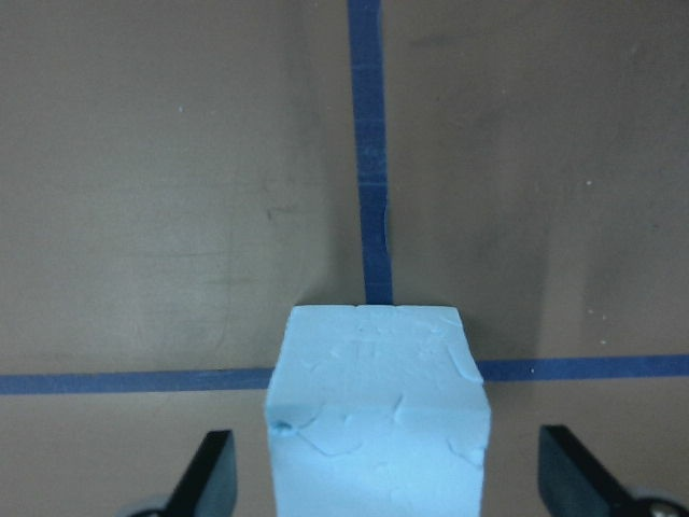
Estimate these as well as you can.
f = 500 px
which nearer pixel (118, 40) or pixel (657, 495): pixel (118, 40)
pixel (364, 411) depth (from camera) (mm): 134
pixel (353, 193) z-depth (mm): 171
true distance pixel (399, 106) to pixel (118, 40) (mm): 91
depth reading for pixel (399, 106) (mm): 160
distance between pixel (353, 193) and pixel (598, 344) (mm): 109
